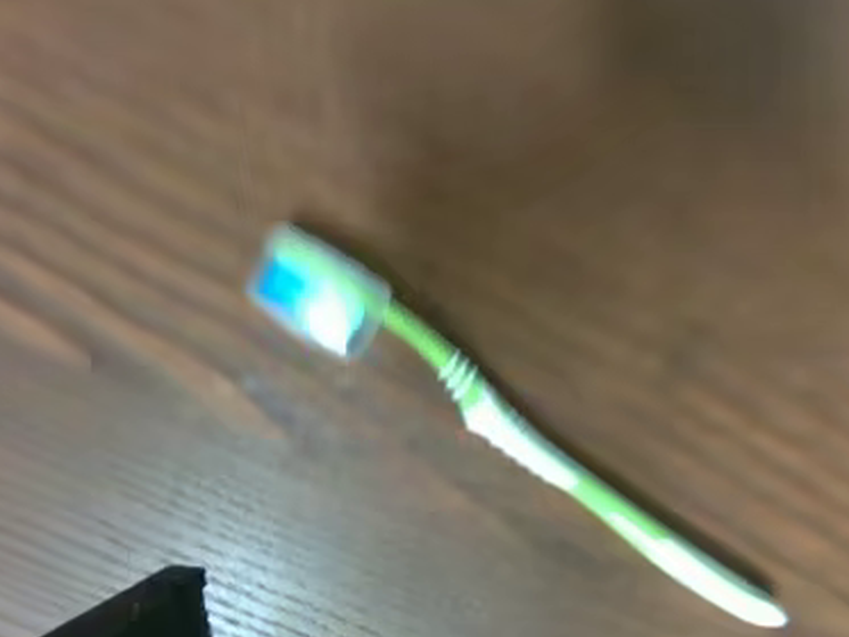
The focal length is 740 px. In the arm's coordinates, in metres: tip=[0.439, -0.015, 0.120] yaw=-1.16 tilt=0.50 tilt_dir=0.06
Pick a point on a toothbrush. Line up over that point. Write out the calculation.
Toothbrush: at (328, 301)
Spot straight below the gripper: (451, 460)
Error right in the picture ≈ -0.034 m
Error up in the picture ≈ 0.047 m
Picture right, in the arm's axes = (cos(yaw), sin(yaw)) = (cos(-1.16), sin(-1.16)) = (0.399, -0.917)
Picture up, in the arm's axes = (-sin(yaw), cos(yaw)) = (0.917, 0.399)
Move = error right × picture right + error up × picture up = -0.034 × (0.399, -0.917) + 0.047 × (0.917, 0.399) = (0.030, 0.050) m
Target = tip + move = (0.439, -0.015) + (0.030, 0.050) = (0.469, 0.035) m
Length of the move = √(0.030² + 0.050²) = 0.058 m
Lined up to begin with (within 0.02 m)? 0.058 ≥ 0.02, so no
